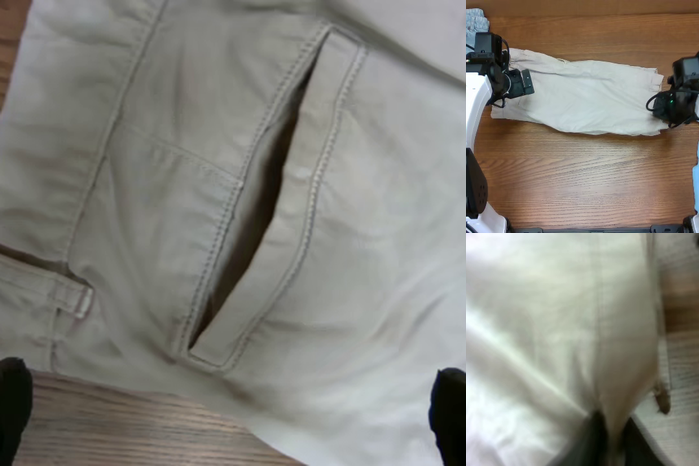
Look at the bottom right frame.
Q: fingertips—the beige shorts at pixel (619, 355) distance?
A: roughly 0.075 m
